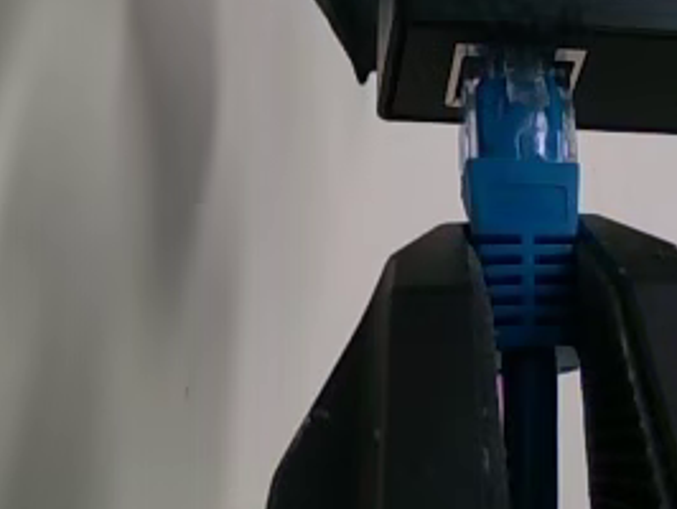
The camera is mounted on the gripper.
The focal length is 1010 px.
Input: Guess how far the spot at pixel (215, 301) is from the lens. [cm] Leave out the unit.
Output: 19.4
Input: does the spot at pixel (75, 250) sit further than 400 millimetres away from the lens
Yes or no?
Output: No
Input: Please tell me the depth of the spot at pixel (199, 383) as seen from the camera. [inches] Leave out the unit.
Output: 7.2
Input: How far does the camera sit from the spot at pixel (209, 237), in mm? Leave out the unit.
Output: 200
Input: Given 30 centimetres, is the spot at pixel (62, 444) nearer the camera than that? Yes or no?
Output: Yes
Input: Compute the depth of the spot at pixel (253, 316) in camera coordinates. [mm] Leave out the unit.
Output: 203
